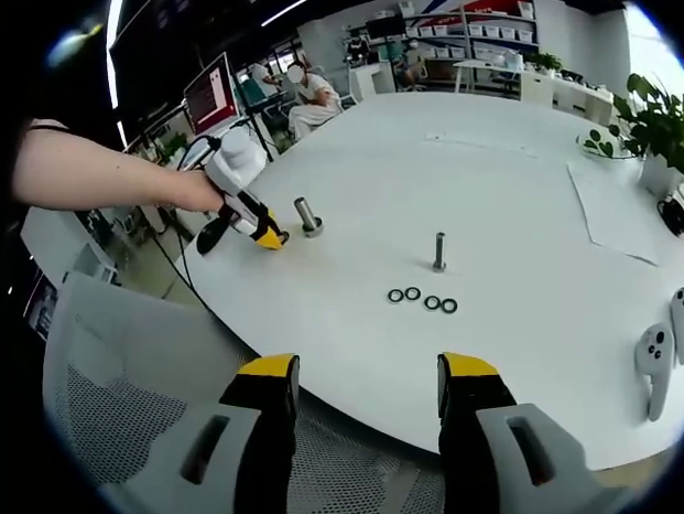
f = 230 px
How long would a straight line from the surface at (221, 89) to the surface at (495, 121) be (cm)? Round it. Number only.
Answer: 86
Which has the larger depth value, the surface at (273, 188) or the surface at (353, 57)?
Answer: surface at (353, 57)
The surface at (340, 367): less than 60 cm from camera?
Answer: Yep.
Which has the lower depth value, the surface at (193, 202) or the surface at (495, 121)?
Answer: surface at (193, 202)
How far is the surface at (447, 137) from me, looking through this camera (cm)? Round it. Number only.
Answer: 48
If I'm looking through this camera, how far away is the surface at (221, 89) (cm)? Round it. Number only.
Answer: 53
